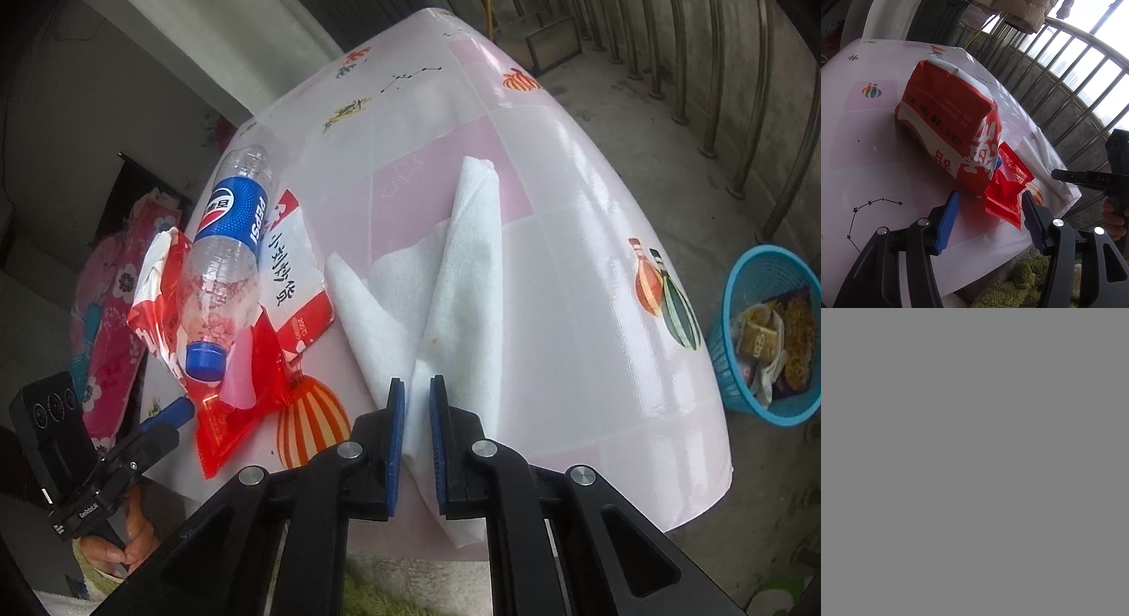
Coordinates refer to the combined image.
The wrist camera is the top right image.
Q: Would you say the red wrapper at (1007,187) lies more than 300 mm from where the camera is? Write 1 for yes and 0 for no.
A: 0
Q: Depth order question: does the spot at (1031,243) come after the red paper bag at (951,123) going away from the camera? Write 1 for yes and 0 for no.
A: 1
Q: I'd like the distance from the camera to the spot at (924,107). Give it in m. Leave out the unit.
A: 0.14
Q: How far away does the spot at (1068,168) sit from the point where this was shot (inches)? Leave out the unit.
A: 34
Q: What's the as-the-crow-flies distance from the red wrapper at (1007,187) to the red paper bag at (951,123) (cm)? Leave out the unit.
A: 9
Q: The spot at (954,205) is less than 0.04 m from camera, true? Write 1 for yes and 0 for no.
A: 0
